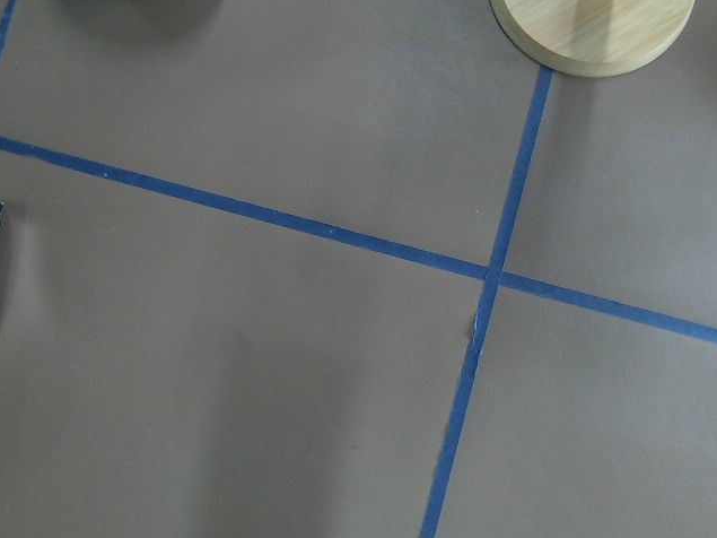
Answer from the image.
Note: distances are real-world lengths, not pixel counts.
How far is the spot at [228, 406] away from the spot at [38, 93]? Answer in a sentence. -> It's about 10.7 inches.
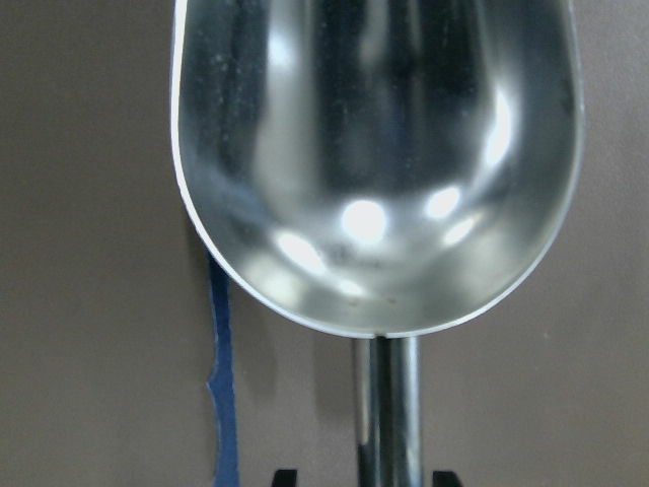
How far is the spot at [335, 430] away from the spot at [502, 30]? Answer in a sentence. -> It's about 5.9 inches.
